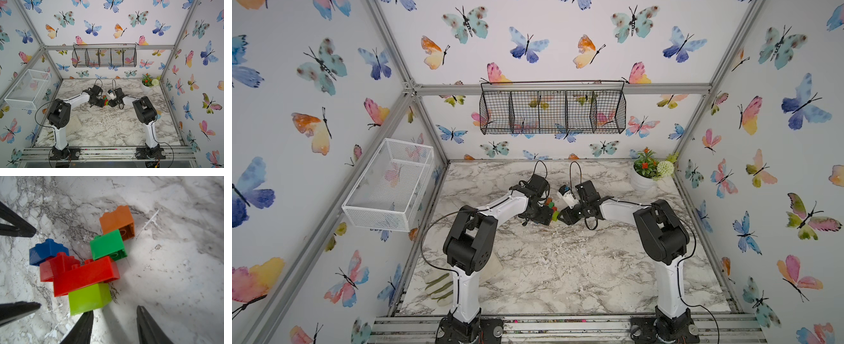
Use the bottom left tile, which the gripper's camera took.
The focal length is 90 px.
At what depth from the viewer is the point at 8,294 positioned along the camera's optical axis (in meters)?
0.152

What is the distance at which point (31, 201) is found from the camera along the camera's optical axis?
0.604ft

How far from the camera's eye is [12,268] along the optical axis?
0.528 ft

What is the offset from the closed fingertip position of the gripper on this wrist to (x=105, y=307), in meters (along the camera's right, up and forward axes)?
(-0.009, -0.001, 0.014)

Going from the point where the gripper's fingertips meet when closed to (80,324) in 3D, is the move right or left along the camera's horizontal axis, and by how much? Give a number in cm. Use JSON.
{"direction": "left", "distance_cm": 2.5}

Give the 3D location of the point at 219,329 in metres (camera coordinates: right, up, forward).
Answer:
(0.093, -0.057, 0.081)

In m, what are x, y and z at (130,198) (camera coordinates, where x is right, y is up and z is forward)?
(0.026, 0.078, 0.129)

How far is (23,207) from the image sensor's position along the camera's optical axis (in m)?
0.187

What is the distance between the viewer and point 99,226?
0.133 metres

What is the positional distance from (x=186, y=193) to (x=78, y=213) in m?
0.146

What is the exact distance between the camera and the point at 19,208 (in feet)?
0.625

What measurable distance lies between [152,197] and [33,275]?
0.658ft

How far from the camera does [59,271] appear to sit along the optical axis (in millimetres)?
91

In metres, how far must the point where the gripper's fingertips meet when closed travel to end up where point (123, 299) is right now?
0.018

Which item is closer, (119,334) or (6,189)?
(119,334)

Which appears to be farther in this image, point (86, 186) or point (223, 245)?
point (86, 186)

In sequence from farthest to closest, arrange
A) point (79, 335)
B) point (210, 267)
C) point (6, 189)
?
point (6, 189)
point (210, 267)
point (79, 335)

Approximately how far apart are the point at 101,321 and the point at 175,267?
9.7cm

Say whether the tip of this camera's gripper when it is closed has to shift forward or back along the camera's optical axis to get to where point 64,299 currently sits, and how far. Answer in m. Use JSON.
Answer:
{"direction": "forward", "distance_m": 0.029}

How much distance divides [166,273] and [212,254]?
0.047 meters

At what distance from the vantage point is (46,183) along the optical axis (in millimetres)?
184

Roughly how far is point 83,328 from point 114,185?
168mm

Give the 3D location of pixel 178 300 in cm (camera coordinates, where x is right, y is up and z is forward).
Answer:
(6.6, -3.7, 9.2)

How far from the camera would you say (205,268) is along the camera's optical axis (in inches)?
3.62

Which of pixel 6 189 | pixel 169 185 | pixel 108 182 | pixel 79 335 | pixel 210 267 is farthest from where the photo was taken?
pixel 6 189

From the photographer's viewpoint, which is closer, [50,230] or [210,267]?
[210,267]

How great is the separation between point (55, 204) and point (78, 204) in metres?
0.048
